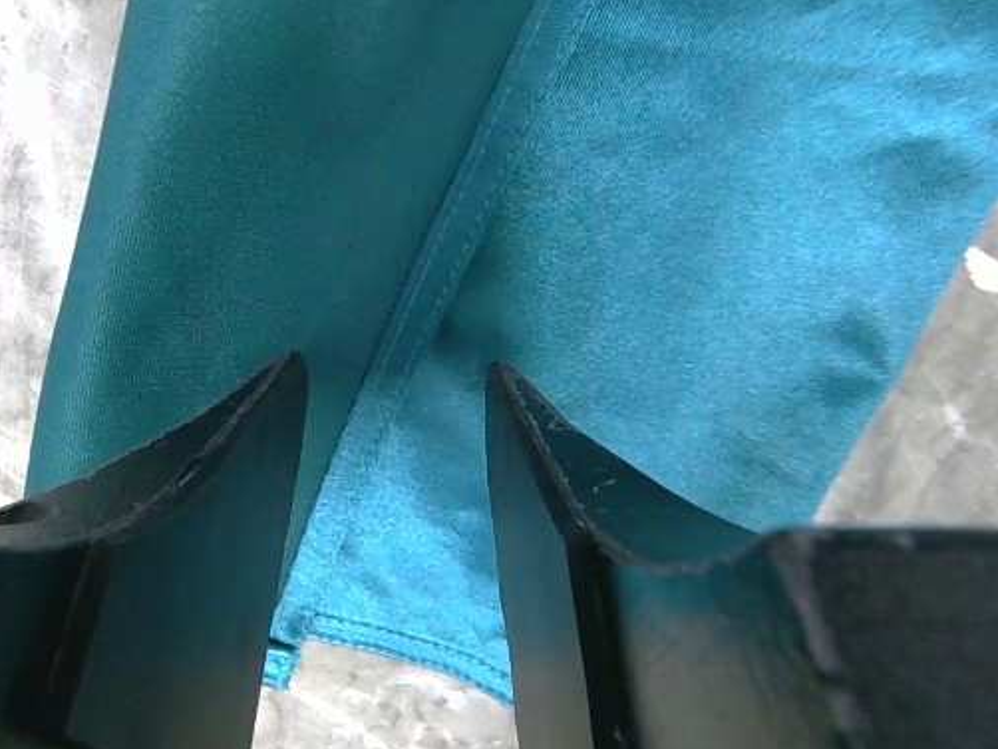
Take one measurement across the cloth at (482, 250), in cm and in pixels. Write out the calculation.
Physical size: about 17.7 cm
Opposite edges: (76, 250), (961, 250)
Size in pixels = 961 - 76 = 885 px
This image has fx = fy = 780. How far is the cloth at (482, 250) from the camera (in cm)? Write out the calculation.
Distance from the camera = focal length * physical size / size in pixels = 780 * 17.7 / 885 = 15.6 cm
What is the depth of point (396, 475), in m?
0.17
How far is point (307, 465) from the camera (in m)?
0.17
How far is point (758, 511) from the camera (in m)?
0.18
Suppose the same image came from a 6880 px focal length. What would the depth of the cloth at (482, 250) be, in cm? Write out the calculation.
Distance from the camera = focal length * physical size / size in pixels = 6880 * 17.7 / 885 = 137.6 cm
